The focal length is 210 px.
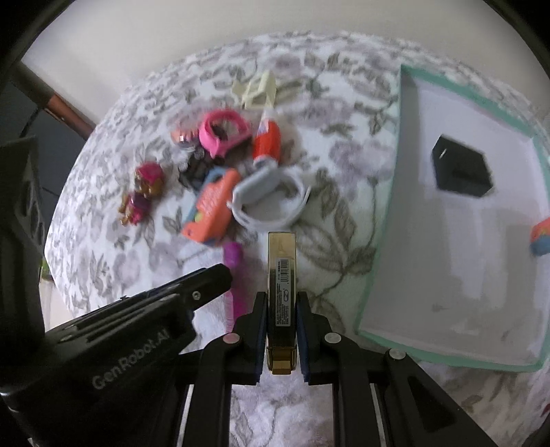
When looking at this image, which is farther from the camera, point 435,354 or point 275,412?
point 275,412

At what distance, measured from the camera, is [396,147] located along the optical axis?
162mm

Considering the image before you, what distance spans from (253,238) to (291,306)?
0.08 metres

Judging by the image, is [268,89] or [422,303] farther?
[268,89]

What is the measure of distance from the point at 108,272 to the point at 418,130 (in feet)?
1.35

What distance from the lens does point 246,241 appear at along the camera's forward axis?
0.17m

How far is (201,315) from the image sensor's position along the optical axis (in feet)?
0.55

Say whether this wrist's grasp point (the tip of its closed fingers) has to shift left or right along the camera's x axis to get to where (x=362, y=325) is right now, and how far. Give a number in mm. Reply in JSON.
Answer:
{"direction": "right", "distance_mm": 58}

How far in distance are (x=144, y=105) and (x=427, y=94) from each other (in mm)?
536

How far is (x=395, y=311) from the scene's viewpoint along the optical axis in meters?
0.13

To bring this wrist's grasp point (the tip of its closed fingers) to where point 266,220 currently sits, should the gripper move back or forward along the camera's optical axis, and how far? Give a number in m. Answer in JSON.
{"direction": "forward", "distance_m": 0.046}

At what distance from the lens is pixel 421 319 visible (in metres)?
0.12

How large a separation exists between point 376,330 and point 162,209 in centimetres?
24.0

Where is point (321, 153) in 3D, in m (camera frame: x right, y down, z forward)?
(0.039, -0.081, 0.179)

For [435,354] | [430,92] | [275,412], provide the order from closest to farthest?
[435,354] → [275,412] → [430,92]

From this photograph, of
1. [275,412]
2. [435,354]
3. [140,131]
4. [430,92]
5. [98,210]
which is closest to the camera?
[435,354]

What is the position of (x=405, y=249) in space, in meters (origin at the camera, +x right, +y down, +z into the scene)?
(0.094, 0.005, 0.138)

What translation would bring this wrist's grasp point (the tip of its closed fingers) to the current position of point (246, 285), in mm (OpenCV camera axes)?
(-27, -2, 36)

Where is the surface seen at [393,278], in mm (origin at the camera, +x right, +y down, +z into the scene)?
(83, 26, 136)

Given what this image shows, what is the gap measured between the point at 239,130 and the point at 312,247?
152mm

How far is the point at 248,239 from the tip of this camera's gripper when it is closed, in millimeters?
66

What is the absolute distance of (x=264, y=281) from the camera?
0.16m

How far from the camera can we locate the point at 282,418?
127 mm

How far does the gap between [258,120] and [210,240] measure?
14.7 cm

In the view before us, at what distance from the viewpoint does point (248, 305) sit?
6.34 inches

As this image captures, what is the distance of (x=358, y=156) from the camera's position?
0.555ft

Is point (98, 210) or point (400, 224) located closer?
point (400, 224)
